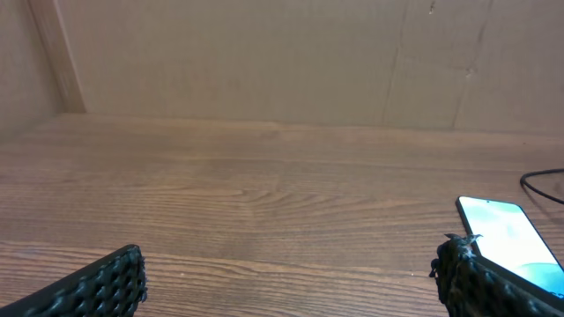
**What advance is still needed to bring the fingertips level with the phone? Round it. Say it as you would aloud.**
Seventeen centimetres.

**Estimate how far the phone sits to the left or right of the gripper tips. Round it. Say it as you would aloud.**
Right: twenty-five centimetres.

